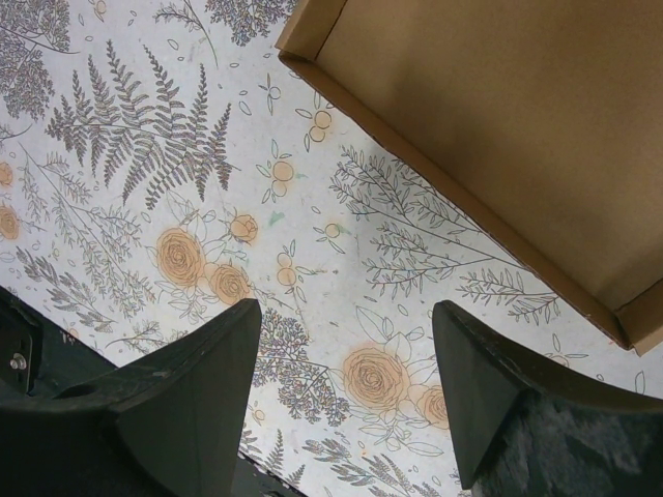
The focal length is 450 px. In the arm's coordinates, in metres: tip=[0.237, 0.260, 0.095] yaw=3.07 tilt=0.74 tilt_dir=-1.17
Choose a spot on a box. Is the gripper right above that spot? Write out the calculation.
Box: pixel (583, 114)
Spot straight below the gripper: (416, 251)
Gap right in the picture ≈ 0.071 m
Gap up in the picture ≈ 0.066 m
Picture right, in the arm's axes = (cos(yaw), sin(yaw)) = (cos(3.07), sin(3.07)) = (-0.997, 0.072)
Picture up, in the arm's axes = (-sin(yaw), cos(yaw)) = (-0.072, -0.997)
Move = gap right · picture right + gap up · picture up = 0.071 · (-0.997, 0.072) + 0.066 · (-0.072, -0.997) = (-0.076, -0.061) m
Goal = tip + move = (0.237, 0.260) + (-0.076, -0.061) = (0.161, 0.199) m
Length of the move = √((-0.076)² + (-0.061)²) = 0.097 m
Lined up (within 0.02 m)? 0.097 ≥ 0.02, so no
